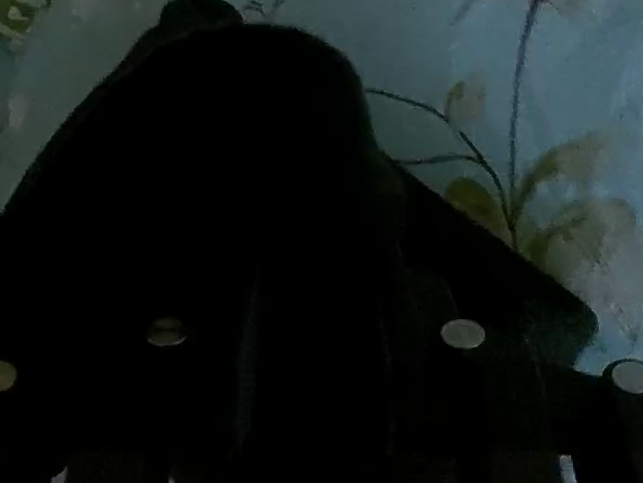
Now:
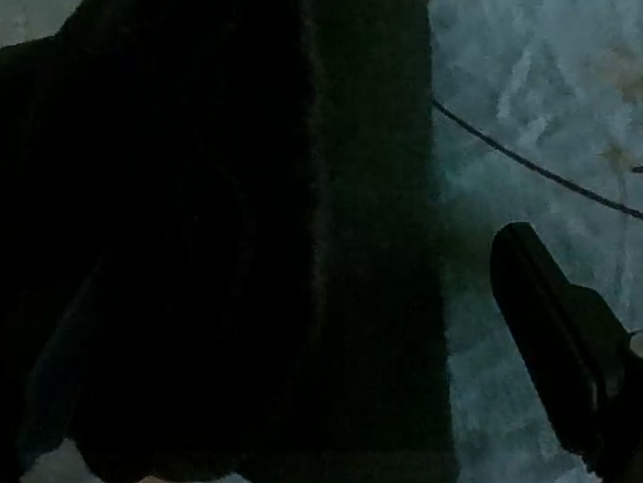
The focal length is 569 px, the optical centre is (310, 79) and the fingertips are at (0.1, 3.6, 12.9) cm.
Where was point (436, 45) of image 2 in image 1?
[579, 359]
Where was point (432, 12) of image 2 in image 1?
[591, 330]
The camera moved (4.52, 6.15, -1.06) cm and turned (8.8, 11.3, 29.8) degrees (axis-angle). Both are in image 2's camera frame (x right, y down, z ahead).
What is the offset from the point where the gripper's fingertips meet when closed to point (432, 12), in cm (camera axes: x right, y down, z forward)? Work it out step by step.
Same point in image 1: (591, 330)
Lens distortion: significant, but it mostly cancels in the depth
Corrected for the turn = (591, 330) rotated by (-8.8, -11.3, -29.8) degrees = (581, 264)
Parallax in y = 264 - 12 = 252 px
Pixels from centre = 264 - 79 = 185 px
Depth = (focal length * move down - pixels from centre * move ahead) / parallax = (569 * 6.15 - 185 * (-1.06)) / 252 = (3499.35 - (-196.1)) / 252 = 3695.45 / 252 = 14.7 cm
Right of the camera = (x - centre x) * depth / focal length = (432 - 310) * 14.7 / 569 = 3.2 cm
Down from the camera = (y - centre y) * depth / focal length = (12 - 79) * 14.7 / 569 = -1.7 cm
Offset = (right, down, depth) - fingertips = (3.2, -1.7, 14.7) - (0.1, 3.6, 12.9) = (3.1, -5.3, 1.8) cm
Between the fingers? no
